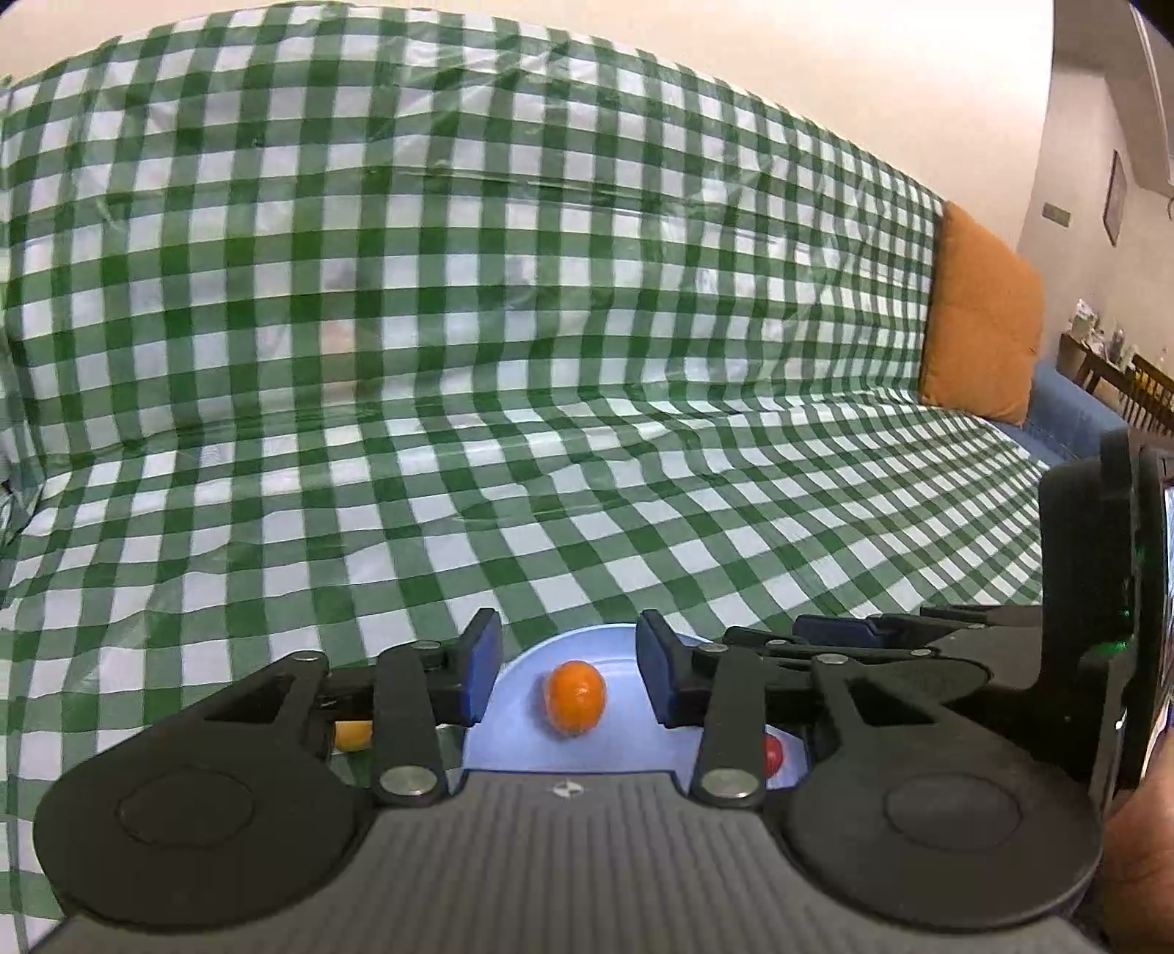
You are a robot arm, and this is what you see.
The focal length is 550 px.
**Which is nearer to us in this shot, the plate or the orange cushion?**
The plate

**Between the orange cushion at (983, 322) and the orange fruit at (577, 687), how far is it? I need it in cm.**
117.0 cm

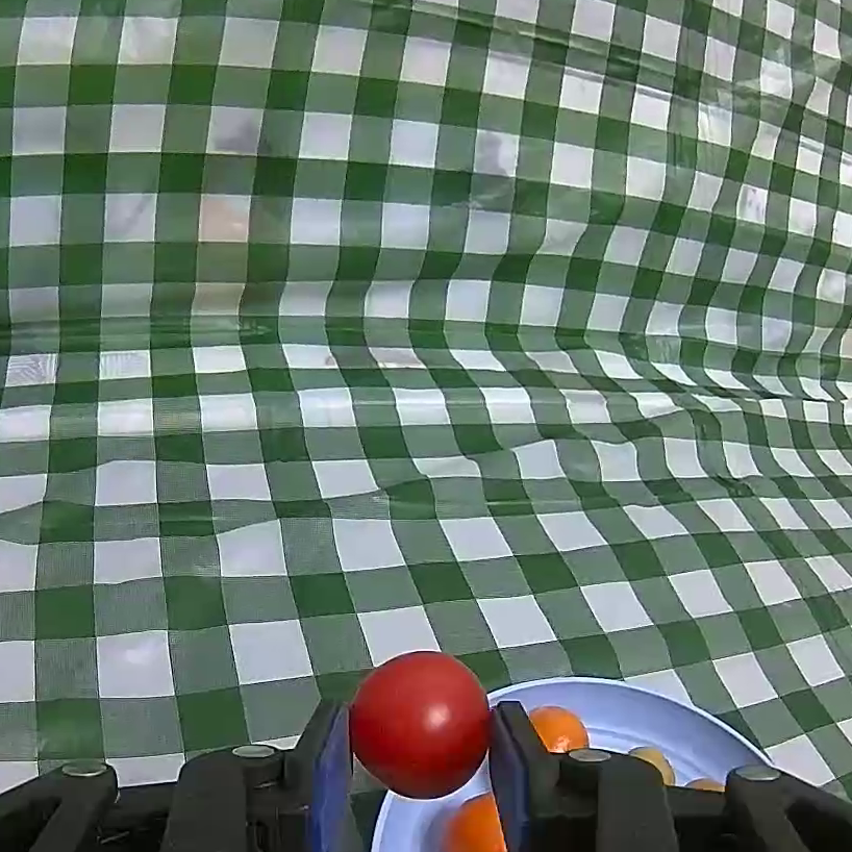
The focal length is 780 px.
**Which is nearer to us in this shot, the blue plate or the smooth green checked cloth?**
The blue plate

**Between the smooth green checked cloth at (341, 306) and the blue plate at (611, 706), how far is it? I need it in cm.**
34.1 cm

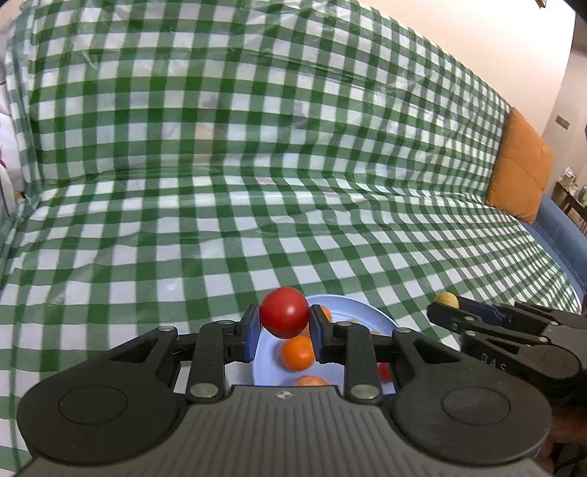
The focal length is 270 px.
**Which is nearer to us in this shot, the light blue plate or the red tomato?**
The red tomato

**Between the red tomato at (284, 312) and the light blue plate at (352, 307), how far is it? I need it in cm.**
22.2 cm

